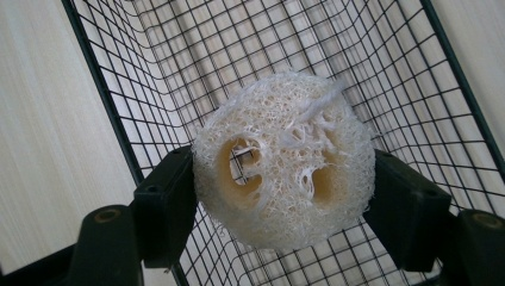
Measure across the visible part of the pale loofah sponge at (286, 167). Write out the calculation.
Real size ~ 4.9 cm
Edge pixels: (245, 88), (323, 240)
Size in pixels = sqrt((323 - 245)**2 + (240 - 88)**2) = 171 px
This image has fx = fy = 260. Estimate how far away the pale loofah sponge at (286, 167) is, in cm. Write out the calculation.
Depth = focal length * real size / size in pixels = 260 * 4.9 / 171 = 7.5 cm
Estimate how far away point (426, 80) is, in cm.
18.1
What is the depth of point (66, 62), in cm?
20.4
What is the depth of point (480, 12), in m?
0.179
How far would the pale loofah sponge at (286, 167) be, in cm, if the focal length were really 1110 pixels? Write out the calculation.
Depth = focal length * real size / size in pixels = 1110 * 4.9 / 171 = 31.8 cm
